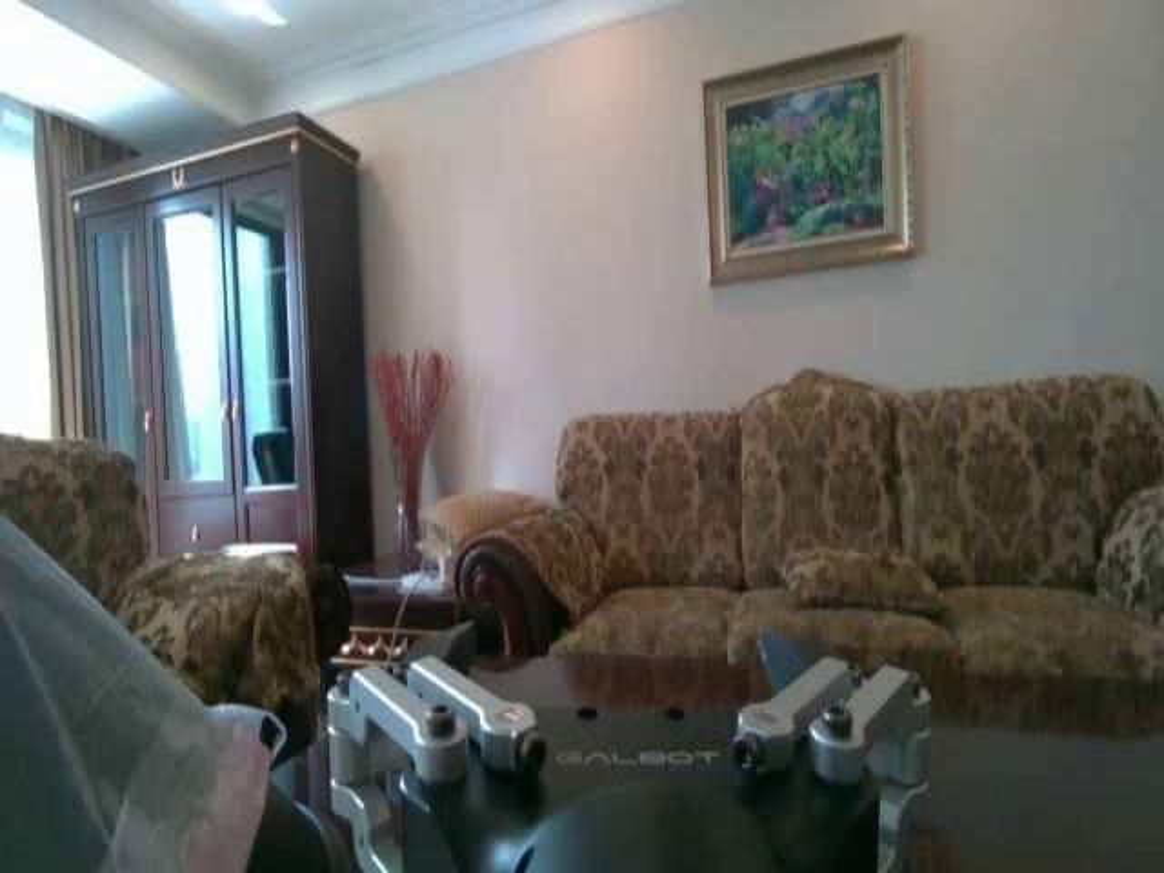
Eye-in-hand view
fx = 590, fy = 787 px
- With the gripper opened to 100 cm, will the framed painting fit between the fingers?
A. No
B. Yes
- B
